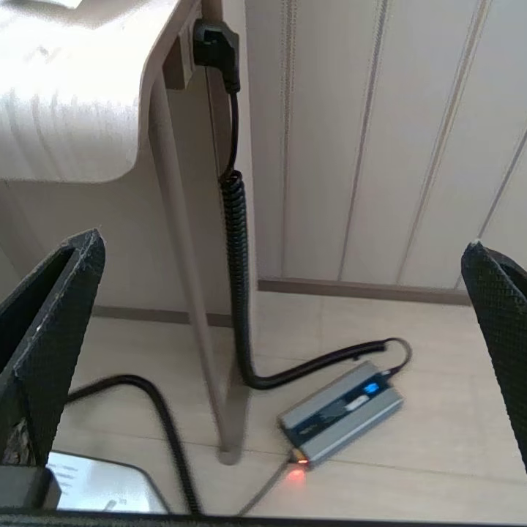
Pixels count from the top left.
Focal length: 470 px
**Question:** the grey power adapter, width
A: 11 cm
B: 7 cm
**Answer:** A

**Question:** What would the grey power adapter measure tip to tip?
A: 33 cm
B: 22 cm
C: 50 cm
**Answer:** B

